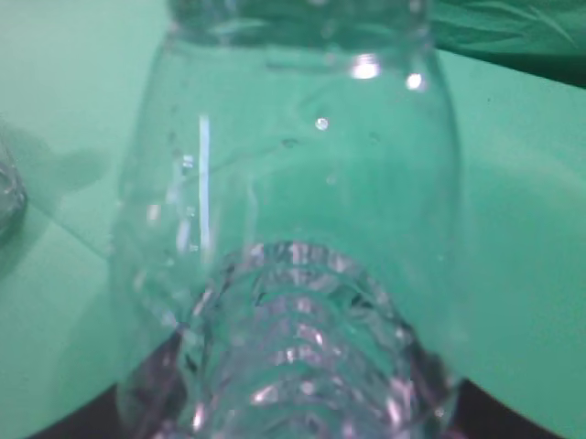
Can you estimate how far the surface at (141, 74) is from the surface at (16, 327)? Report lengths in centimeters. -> About 27.1cm.
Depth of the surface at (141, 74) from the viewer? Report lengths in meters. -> About 0.441m.
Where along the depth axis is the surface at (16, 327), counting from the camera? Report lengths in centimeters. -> About 25.4cm.
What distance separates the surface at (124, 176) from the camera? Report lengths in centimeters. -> About 33.6cm.
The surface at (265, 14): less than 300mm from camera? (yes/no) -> No.
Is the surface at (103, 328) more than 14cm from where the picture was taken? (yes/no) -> Yes.
